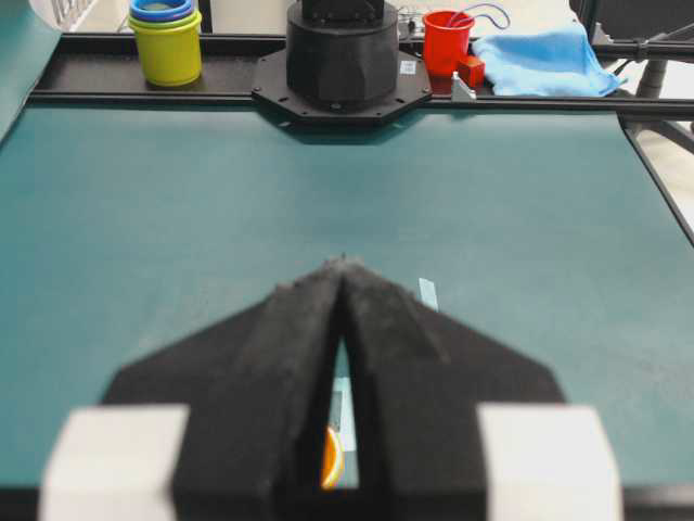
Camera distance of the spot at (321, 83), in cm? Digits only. 54.3
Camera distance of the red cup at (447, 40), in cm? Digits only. 60.8
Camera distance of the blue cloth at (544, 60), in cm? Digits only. 64.4
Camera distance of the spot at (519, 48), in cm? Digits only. 64.3
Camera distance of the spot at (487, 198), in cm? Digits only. 48.8
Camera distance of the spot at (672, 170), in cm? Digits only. 124.9
